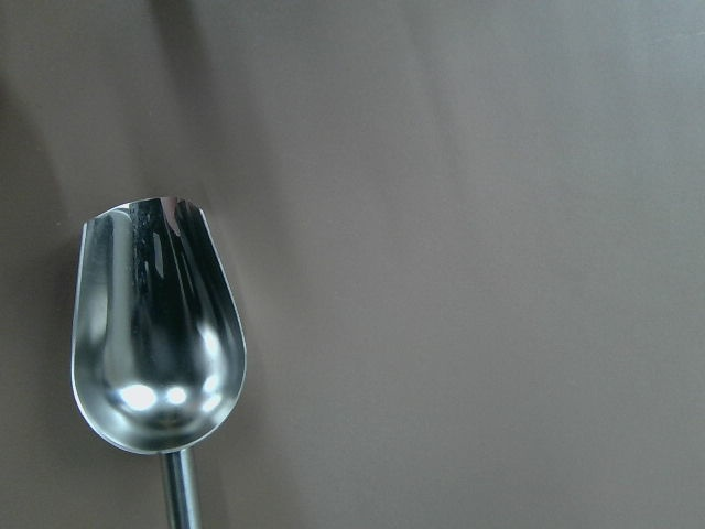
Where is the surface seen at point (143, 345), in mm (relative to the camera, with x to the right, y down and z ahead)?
(-126, 50, 305)

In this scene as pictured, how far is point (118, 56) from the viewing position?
0.317m

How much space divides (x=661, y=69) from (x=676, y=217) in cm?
10.0

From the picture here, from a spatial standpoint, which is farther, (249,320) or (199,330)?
(249,320)

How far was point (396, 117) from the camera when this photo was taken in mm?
331

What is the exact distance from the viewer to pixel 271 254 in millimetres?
331

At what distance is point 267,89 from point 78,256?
0.523 feet

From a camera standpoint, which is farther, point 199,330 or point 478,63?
point 478,63

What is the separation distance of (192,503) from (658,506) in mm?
319

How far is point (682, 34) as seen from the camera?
0.341 metres

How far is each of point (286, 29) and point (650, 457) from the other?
383mm

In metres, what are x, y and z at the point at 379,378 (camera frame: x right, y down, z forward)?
(0.017, 0.077, 0.341)

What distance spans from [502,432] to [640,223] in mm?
171

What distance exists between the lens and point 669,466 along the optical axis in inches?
14.16

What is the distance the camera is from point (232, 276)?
0.330 meters

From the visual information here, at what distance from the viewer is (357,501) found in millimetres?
345

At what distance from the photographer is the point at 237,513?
340mm

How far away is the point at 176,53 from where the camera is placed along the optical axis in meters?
0.319

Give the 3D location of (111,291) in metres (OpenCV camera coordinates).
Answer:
(-0.144, 0.017, 0.303)

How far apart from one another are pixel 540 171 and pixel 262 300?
0.666 feet

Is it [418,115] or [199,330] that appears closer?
[199,330]
